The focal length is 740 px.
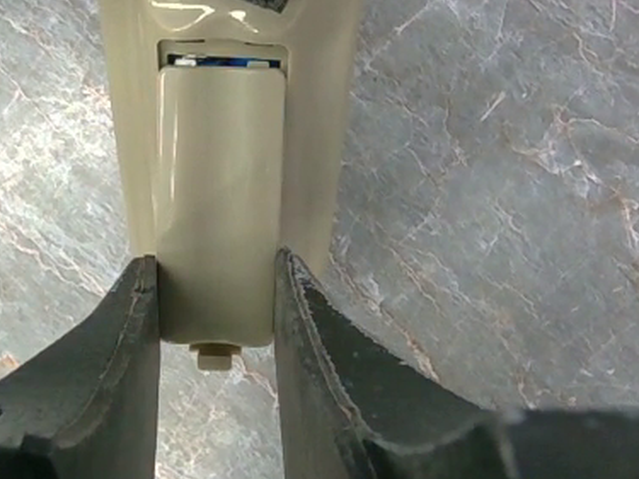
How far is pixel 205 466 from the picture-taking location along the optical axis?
266 mm

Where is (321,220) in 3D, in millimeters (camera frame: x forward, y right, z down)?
(156, 0, -4)

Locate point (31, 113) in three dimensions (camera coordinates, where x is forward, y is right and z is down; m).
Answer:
(0.259, -0.106, -0.046)

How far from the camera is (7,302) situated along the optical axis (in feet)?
0.857

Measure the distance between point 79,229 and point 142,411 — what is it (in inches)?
6.92

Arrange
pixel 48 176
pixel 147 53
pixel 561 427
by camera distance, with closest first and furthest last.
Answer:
pixel 561 427, pixel 147 53, pixel 48 176

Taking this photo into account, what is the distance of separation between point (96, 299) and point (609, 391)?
18.2 centimetres

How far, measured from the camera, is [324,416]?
0.248ft

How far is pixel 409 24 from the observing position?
26.3 centimetres

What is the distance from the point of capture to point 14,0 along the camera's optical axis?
0.842 feet

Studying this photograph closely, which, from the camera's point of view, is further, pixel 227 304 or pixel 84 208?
pixel 84 208

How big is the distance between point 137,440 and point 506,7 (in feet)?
0.725

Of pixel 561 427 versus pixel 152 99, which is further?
pixel 152 99

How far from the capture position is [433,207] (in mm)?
266

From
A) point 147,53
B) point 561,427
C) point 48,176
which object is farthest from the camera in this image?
point 48,176

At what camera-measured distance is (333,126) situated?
0.142m

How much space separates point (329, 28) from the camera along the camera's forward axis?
128mm

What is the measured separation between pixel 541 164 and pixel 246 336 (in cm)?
15.7

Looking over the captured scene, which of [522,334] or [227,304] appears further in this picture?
[522,334]

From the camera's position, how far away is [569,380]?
0.888 ft

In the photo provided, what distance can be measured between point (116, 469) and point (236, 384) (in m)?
0.191

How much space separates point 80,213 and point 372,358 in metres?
0.193

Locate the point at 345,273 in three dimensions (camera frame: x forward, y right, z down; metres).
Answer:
(0.266, 0.008, 0.012)
